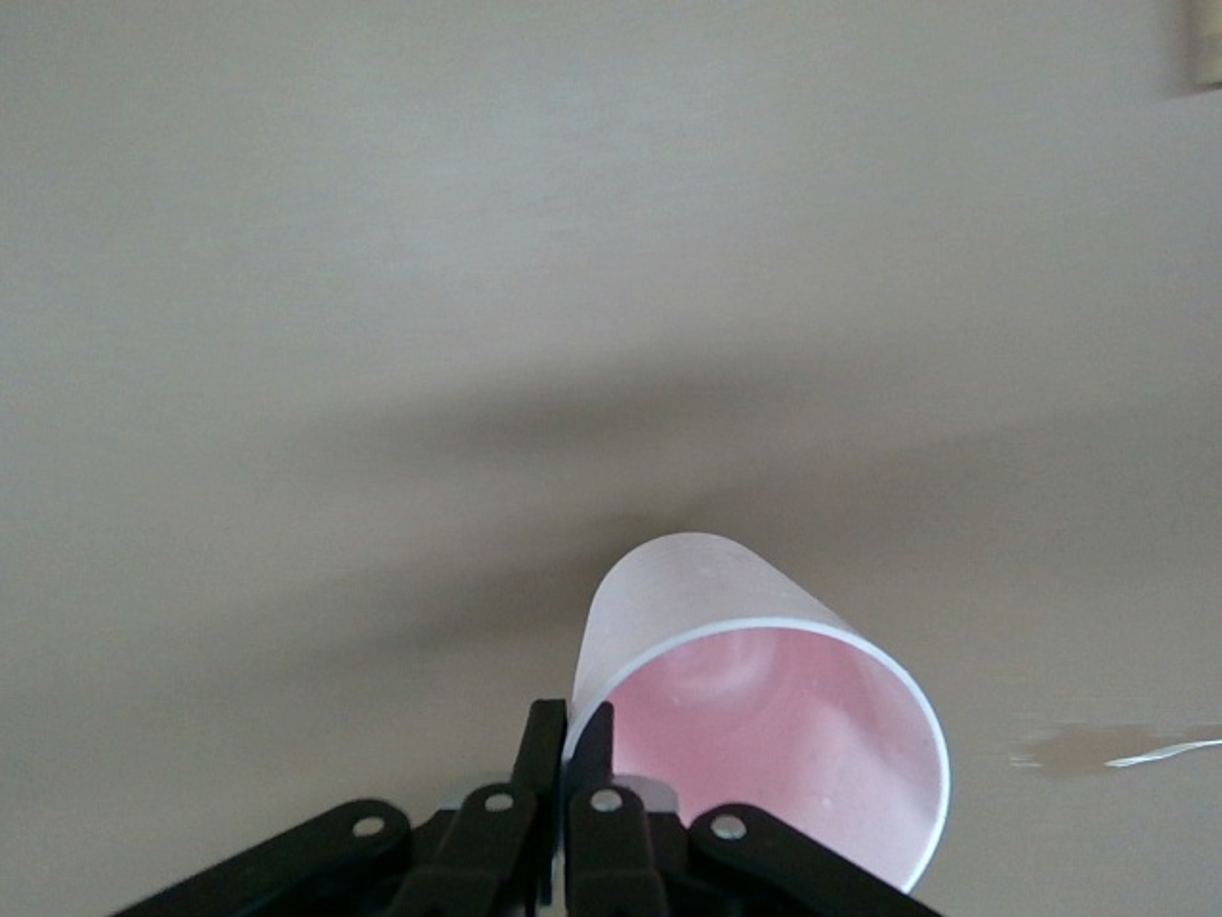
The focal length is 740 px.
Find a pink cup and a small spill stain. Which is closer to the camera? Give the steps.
Pink cup: at (749, 696), depth ≈ 22.7 cm
Small spill stain: at (1075, 749), depth ≈ 34.6 cm
Compare the depths: 22.7 < 34.6
Closer: pink cup
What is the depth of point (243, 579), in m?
0.300
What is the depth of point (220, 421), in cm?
28.4
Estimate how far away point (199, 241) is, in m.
0.267
